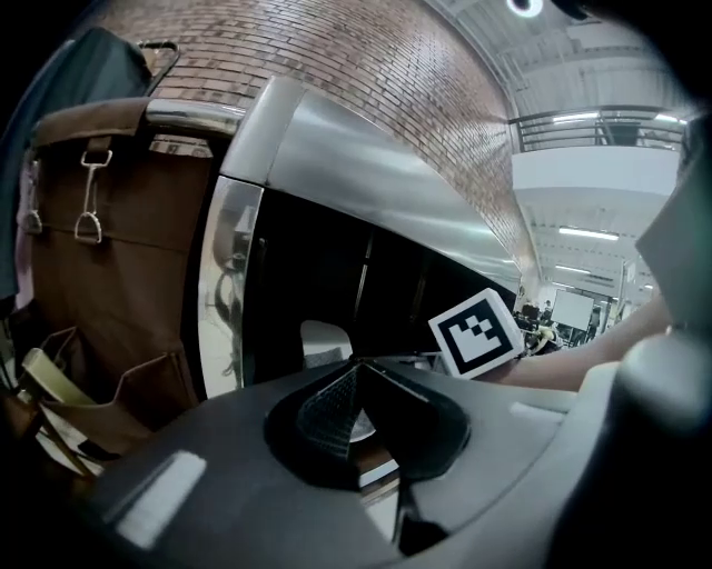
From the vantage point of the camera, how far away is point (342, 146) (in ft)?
0.310

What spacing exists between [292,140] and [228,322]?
11.3 cm

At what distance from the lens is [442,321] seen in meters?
0.146

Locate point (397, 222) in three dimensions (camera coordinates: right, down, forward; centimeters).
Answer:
(3.3, -4.7, 12.8)

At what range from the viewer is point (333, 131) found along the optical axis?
89mm

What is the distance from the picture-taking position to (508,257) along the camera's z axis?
12.04 inches

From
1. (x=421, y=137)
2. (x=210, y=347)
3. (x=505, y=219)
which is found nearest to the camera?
(x=210, y=347)

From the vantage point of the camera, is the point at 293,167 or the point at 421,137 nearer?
the point at 293,167

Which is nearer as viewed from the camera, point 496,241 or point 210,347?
point 210,347

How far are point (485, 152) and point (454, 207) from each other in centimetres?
193.8

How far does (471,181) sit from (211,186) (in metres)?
1.586

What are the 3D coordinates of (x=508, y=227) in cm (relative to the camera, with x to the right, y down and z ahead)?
(199.3, -70.3, 168.1)

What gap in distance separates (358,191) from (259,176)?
6.3 centimetres

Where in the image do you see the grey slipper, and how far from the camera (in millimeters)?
(325, 340), 344 millimeters

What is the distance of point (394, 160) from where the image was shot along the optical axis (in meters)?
0.115

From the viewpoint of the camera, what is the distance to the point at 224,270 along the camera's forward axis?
0.076 m

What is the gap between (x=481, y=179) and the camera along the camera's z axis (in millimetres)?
1145

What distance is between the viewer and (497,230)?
146.1 cm
